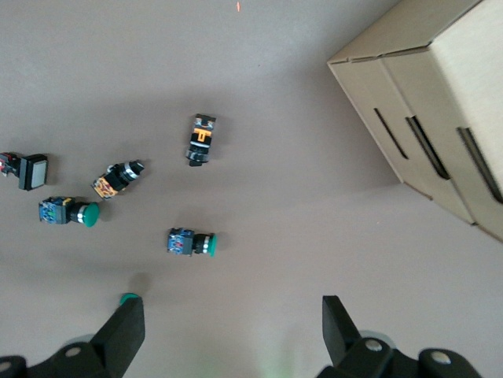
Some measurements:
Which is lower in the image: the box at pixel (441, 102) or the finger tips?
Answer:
the finger tips
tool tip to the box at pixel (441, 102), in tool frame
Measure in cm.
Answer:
right 16.5 cm; up 12.1 cm; forward 9.5 cm
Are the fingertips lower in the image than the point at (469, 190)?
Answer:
yes
